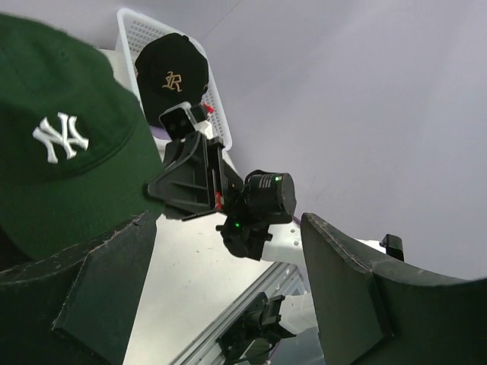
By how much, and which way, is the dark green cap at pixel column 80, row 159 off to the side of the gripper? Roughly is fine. Left: 0.12 meters
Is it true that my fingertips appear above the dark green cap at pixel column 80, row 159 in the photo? No
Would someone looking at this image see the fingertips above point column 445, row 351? Yes
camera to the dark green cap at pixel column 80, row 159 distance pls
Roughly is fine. Approx. 0.24 meters
